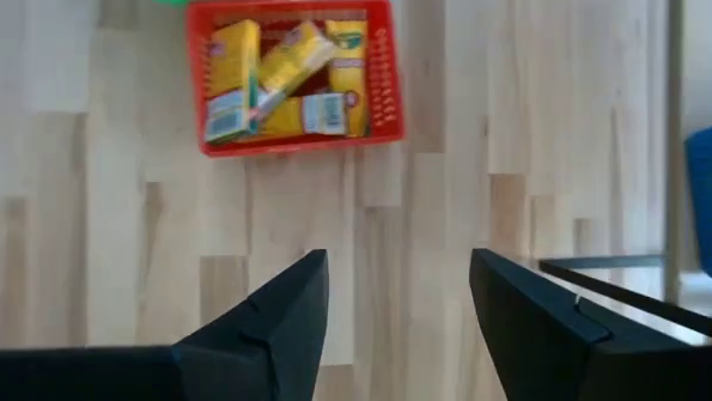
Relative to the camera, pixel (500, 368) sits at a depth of 87 mm.
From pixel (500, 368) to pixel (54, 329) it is 367 mm.
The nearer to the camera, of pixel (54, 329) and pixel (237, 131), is pixel (237, 131).
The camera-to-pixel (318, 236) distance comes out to 347 mm.
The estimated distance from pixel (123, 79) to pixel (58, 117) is 59 mm.
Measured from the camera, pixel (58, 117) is 318 mm away.
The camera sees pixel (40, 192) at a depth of 317 mm.
